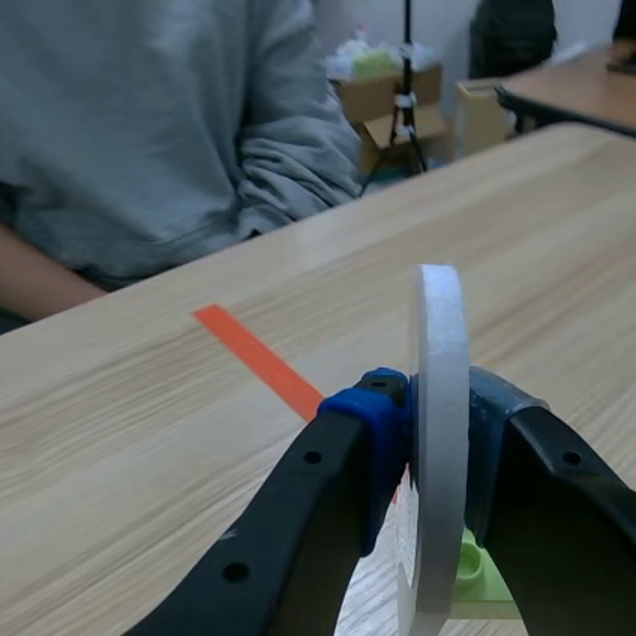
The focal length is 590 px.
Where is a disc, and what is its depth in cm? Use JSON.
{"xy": [431, 501], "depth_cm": 11.7}
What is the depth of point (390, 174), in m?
2.171
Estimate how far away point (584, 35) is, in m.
2.288
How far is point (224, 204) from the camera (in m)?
0.672
